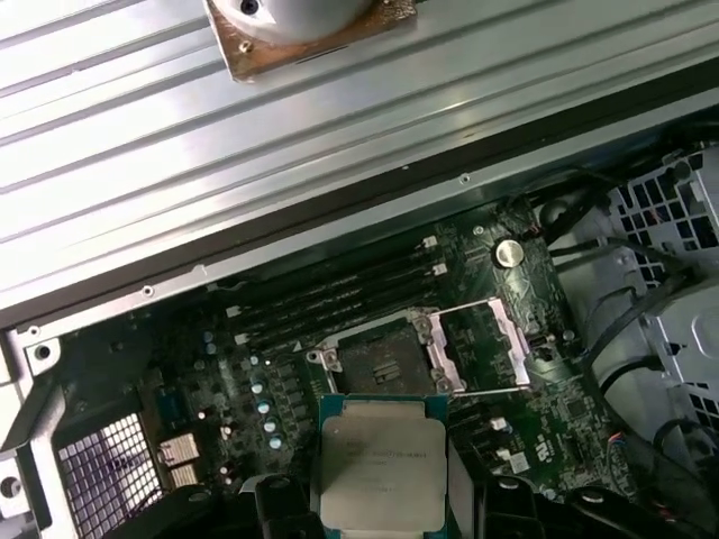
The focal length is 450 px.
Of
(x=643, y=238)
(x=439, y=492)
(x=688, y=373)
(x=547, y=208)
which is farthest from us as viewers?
(x=547, y=208)

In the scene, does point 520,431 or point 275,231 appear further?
point 520,431

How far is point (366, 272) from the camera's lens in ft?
1.077

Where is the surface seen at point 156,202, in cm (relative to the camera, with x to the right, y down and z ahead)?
(-16.2, -5.8, 35.8)

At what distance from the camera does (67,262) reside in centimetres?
35.6

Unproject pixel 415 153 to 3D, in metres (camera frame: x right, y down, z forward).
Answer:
(0.046, -0.097, 0.356)

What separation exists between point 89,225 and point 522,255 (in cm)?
34.0

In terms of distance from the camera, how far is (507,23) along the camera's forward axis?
1.181 feet

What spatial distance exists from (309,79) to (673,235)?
0.289 metres

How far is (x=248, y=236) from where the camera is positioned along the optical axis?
0.180m

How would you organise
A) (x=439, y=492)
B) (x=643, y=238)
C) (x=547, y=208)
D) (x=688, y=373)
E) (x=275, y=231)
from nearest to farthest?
(x=439, y=492), (x=275, y=231), (x=688, y=373), (x=643, y=238), (x=547, y=208)

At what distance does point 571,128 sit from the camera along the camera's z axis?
0.595ft

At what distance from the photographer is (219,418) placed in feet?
1.066

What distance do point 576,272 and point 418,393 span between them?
0.154 metres

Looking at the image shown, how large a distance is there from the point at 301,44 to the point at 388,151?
0.355 ft

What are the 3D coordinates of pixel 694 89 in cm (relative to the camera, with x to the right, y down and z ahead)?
(13.8, -7.6, 18.0)

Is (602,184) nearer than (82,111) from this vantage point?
Yes

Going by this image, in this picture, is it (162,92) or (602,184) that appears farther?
(162,92)

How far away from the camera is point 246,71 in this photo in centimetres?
35.2

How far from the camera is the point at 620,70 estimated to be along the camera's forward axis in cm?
35.6

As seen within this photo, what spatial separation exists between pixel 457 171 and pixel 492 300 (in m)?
0.160

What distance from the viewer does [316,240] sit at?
181 mm

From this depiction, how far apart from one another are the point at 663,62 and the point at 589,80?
0.202 ft
